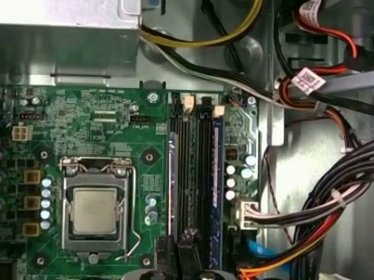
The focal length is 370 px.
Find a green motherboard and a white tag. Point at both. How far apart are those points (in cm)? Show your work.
Green motherboard: pixel (137, 131), depth ≈ 26.7 cm
White tag: pixel (307, 80), depth ≈ 20.1 cm
Difference across the image ≈ 10.1 cm
Depth difference = 26.7 - 20.1 = 6.6 cm
Distance = √(difference across the image² + depth difference²) = √(10.1² + 6.6²) = 12.1 cm
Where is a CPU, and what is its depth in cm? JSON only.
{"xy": [96, 210], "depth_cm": 25.7}
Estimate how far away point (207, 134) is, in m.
0.26
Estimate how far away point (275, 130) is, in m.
0.28
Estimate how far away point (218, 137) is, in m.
0.25
